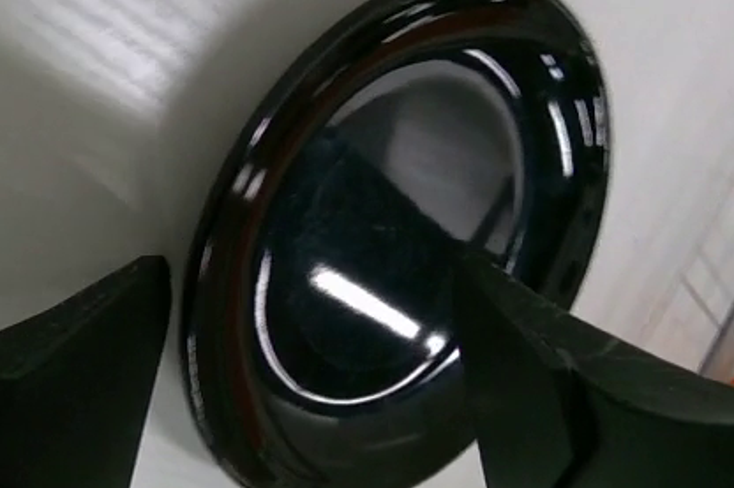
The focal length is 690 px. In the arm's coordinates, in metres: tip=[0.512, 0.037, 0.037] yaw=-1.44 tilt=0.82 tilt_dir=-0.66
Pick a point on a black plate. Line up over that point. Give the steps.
Black plate: pixel (436, 129)
Spot straight below the gripper: (275, 251)
Offset right in the image ≈ 0.051 m
Offset up in the image ≈ 0.020 m
Image right, in the arm's axes = (cos(yaw), sin(yaw)) = (cos(-1.44), sin(-1.44)) = (0.130, -0.991)
Image up, in the arm's axes = (-sin(yaw), cos(yaw)) = (0.991, 0.130)
Move = offset right × image right + offset up × image up = 0.051 × (0.130, -0.991) + 0.020 × (0.991, 0.130) = (0.026, -0.048) m
Goal = tip + move = (0.512, 0.037) + (0.026, -0.048) = (0.538, -0.011) m
Distance to move = √(0.026² + (-0.048)²) = 0.055 m
Lined up before moving (within 0.02 m)? 0.055 ≥ 0.02, so no
